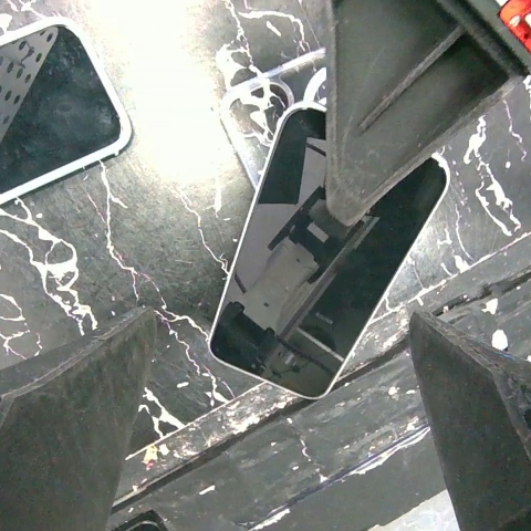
Input: How far ahead of the fingertips, along the approach axis, is the phone @ (x=33, y=113)? Write numbers in words.
Output: fourteen centimetres
Input: Which way should the end effector shift to line up with the phone @ (x=33, y=113), left or right?
Output: left
